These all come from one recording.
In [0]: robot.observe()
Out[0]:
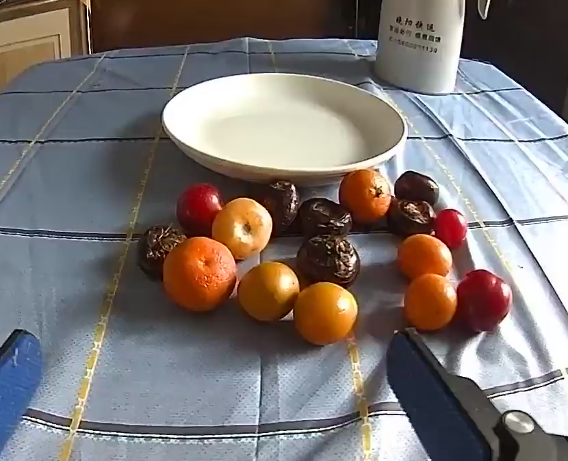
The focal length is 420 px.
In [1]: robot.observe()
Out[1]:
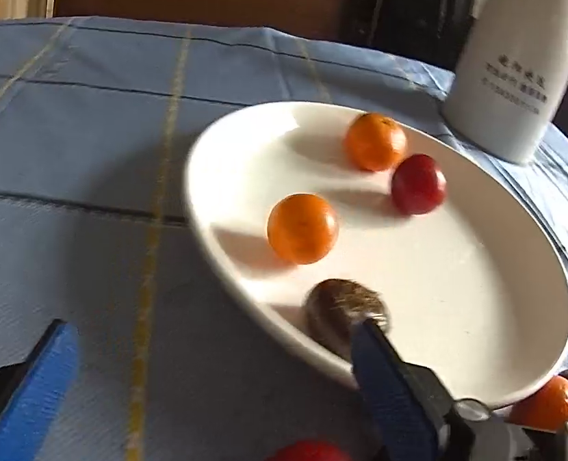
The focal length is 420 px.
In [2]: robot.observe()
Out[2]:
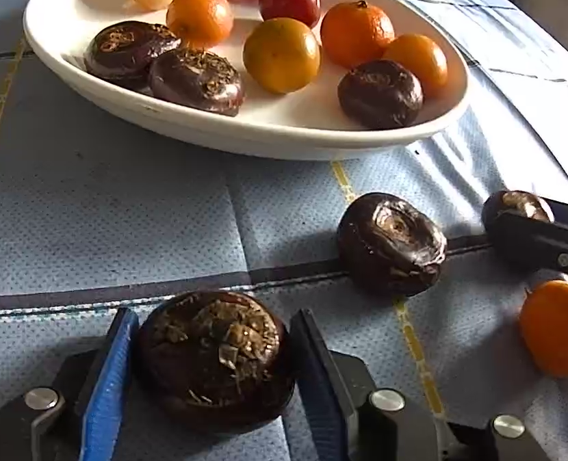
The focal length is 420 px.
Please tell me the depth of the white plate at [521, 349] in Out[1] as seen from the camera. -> Roughly 0.208 m.
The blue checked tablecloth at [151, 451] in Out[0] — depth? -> Roughly 0.186 m.
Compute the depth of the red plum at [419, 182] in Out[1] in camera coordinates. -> Roughly 0.270 m.
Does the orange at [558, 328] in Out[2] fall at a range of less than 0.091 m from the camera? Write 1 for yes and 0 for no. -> 0
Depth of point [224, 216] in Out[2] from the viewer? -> Roughly 0.160 m.
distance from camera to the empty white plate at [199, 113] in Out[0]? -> Roughly 0.467 m.
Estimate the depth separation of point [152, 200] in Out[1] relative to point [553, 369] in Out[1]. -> Roughly 0.073 m.
